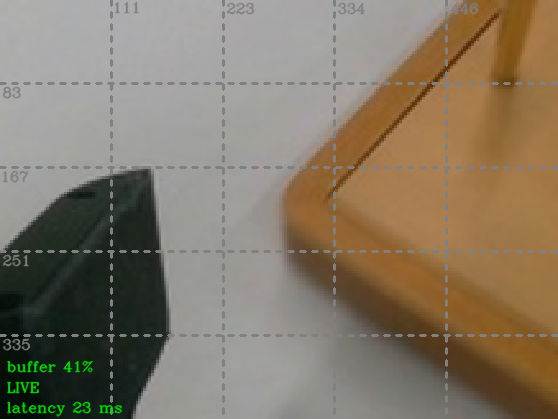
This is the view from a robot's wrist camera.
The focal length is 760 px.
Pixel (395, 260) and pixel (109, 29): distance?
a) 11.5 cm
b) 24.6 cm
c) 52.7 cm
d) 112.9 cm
a
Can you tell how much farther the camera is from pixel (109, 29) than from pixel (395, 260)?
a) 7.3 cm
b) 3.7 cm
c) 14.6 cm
a
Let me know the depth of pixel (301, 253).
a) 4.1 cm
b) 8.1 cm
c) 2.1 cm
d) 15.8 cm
d
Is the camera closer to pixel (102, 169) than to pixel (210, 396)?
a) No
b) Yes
a
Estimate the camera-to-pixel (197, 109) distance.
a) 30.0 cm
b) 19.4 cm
b
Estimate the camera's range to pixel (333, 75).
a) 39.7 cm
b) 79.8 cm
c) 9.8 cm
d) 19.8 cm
d
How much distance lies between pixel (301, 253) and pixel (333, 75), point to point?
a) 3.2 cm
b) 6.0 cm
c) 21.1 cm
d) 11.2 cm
b
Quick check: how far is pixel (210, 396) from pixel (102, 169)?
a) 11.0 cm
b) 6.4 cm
b
